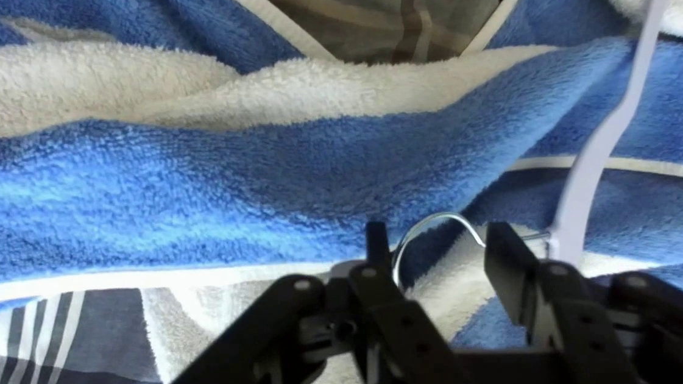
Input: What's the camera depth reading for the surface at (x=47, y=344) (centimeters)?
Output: 23.4 cm
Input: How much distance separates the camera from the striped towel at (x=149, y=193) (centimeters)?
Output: 16.1 cm
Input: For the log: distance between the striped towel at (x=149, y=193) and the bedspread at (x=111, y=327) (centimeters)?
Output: 11.5 cm
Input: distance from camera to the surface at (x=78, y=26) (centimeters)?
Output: 19.5 cm
